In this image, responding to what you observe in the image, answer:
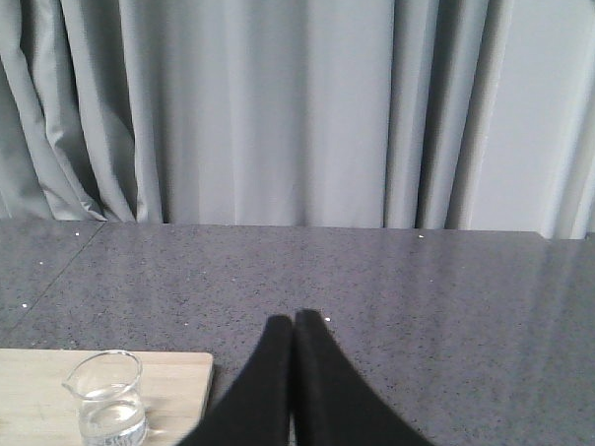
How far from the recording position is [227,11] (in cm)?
61.9

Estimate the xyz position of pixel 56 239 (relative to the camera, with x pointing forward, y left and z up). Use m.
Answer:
(0.695, 0.345, -0.024)

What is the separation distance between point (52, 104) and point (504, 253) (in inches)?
26.13

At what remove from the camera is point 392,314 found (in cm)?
55.4

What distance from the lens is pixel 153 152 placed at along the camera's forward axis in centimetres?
71.0

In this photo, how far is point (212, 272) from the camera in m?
0.628

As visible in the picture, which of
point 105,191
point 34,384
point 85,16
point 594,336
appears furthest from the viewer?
point 105,191

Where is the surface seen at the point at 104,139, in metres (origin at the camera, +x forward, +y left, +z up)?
(0.683, 0.272, 0.118)

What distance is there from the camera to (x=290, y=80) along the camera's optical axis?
2.196 feet

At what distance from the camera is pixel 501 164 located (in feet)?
2.332

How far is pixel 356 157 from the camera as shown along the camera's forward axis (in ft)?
2.322

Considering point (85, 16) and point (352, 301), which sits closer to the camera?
point (352, 301)

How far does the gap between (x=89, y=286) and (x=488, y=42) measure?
0.604 metres

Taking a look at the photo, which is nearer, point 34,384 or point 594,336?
point 34,384

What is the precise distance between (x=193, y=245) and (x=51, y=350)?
248 mm

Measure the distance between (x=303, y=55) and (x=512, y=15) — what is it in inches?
10.67

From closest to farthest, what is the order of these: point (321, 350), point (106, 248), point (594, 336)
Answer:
point (321, 350) < point (594, 336) < point (106, 248)

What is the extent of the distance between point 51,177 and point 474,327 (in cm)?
61.9

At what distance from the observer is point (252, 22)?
62.6cm

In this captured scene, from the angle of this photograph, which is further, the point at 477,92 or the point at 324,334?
the point at 477,92

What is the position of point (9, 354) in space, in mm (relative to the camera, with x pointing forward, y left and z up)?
(445, 263, -121)

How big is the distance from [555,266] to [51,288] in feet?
2.140

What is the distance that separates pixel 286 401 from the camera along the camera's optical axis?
7.8 centimetres
